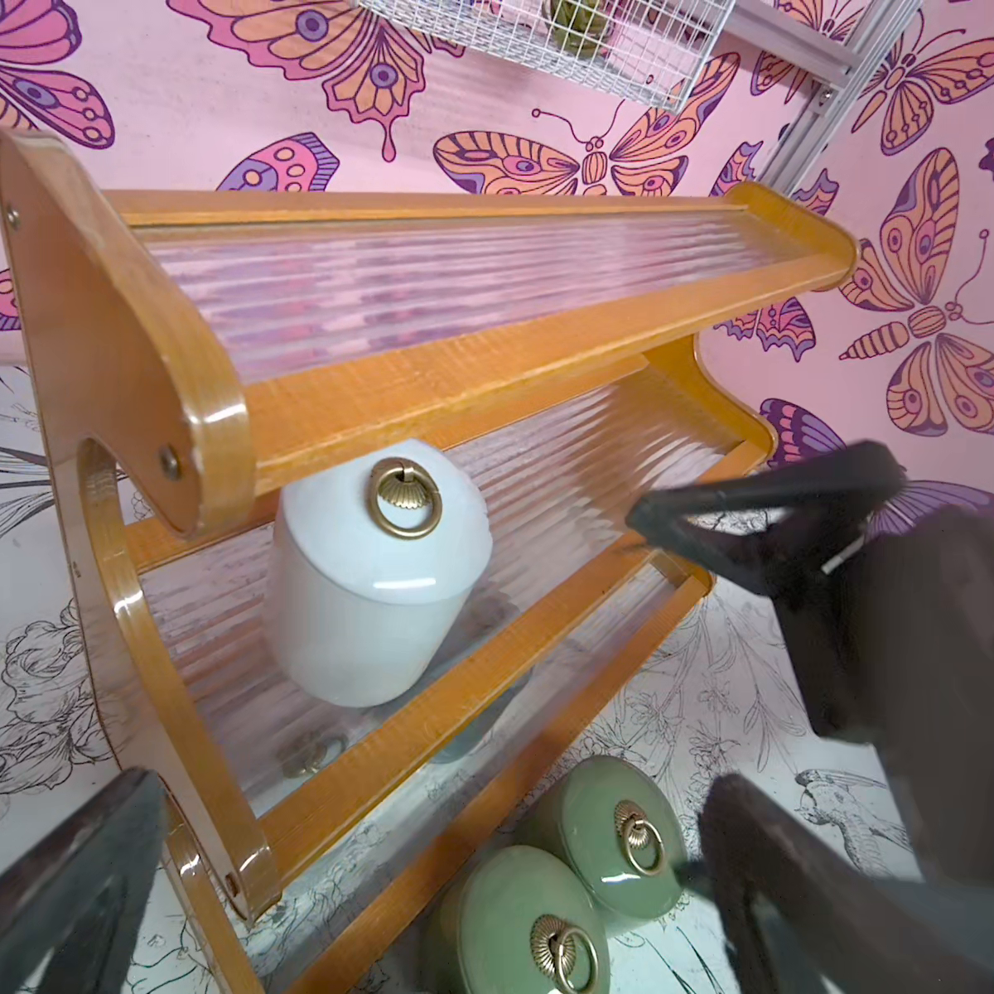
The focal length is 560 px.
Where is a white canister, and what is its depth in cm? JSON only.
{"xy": [382, 526], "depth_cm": 17.4}
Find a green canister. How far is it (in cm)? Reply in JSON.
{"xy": [603, 819], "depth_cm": 30.3}
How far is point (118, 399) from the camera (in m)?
0.11
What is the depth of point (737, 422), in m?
0.48
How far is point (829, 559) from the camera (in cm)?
19.5
